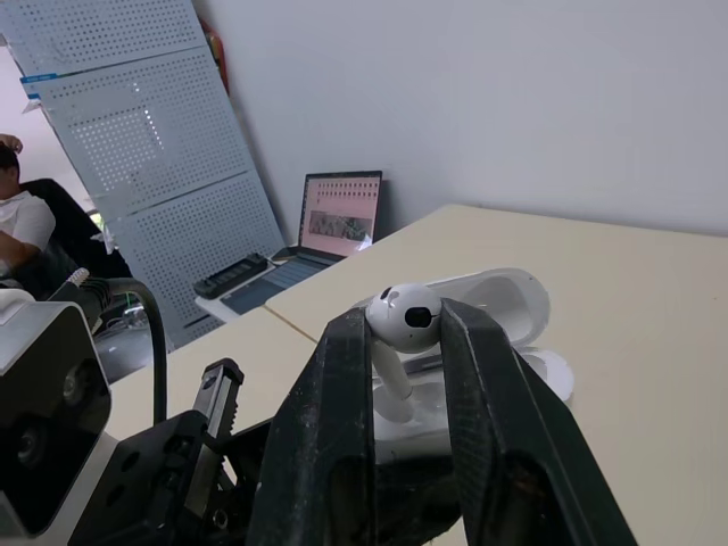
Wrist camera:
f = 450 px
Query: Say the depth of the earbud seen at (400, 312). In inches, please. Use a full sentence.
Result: Along the camera's viewing axis, the earbud seen at (400, 312) is 3.7 inches out.
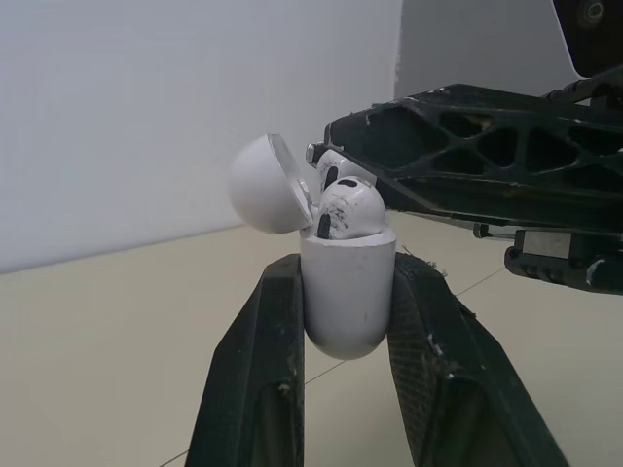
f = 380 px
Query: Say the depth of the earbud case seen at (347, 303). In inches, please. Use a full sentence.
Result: Along the camera's viewing axis, the earbud case seen at (347, 303) is 3.0 inches out.
